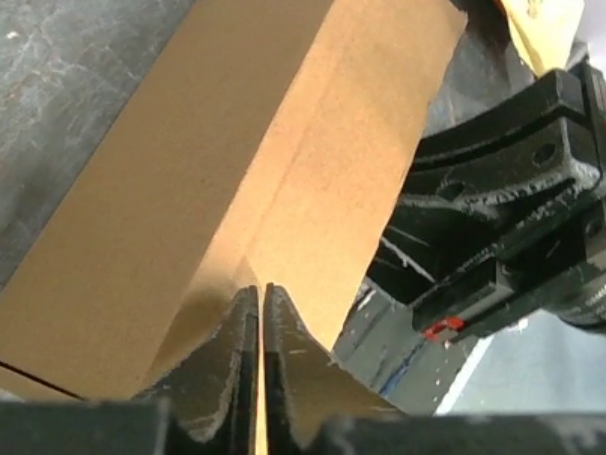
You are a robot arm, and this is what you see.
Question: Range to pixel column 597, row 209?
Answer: 0.187 metres.

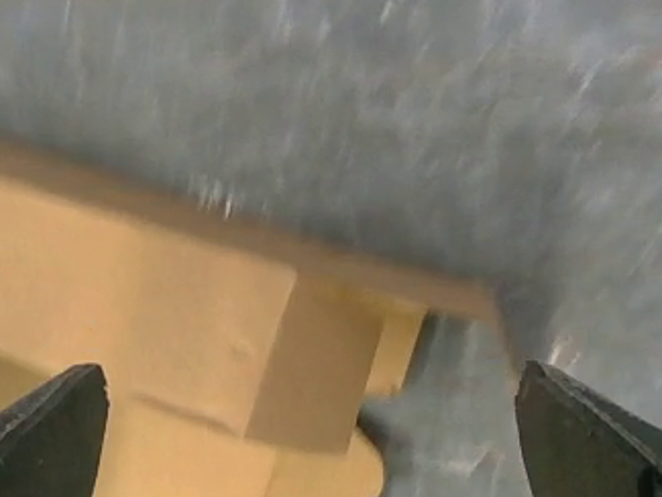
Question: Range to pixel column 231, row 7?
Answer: 0.318 metres.

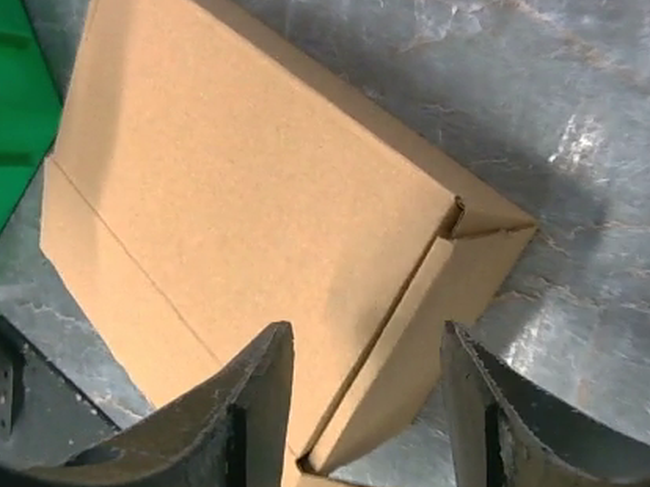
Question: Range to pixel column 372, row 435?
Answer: 0.192 metres.

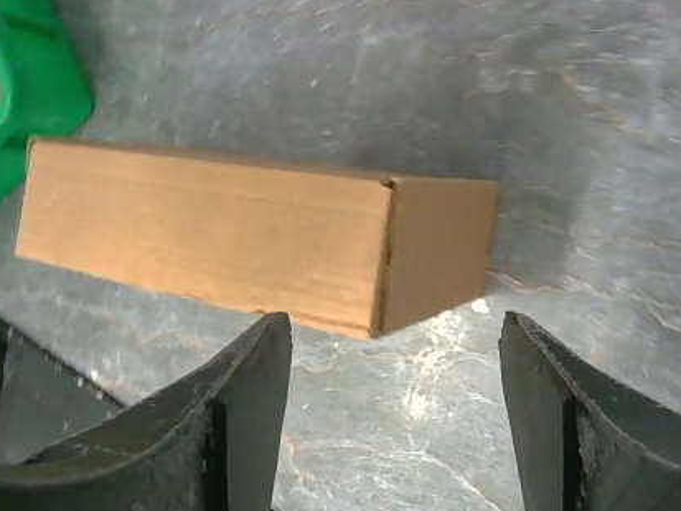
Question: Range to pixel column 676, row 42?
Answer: 0.231 metres.

